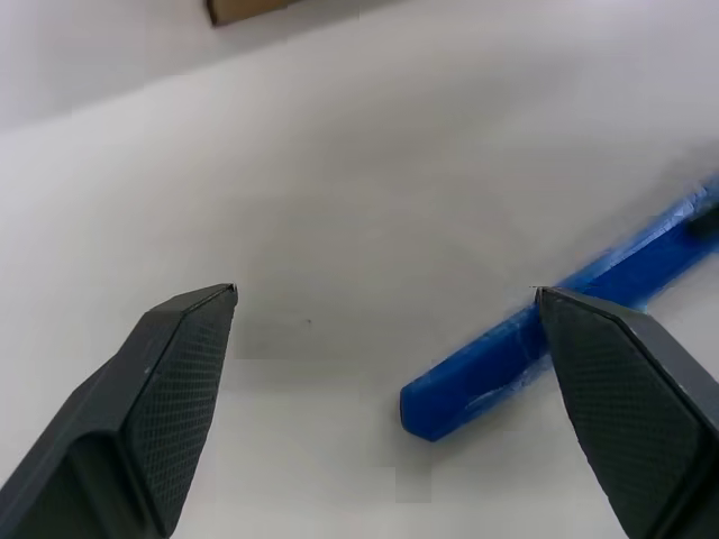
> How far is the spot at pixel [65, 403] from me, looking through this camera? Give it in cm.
6.2 centimetres
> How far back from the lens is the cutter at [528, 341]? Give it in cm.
9.7 centimetres
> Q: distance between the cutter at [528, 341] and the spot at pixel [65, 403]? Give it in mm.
86 millimetres
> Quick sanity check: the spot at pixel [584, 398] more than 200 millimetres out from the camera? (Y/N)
N
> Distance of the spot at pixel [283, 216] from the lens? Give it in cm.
10.5 centimetres
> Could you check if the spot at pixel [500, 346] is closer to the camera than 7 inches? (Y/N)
Y
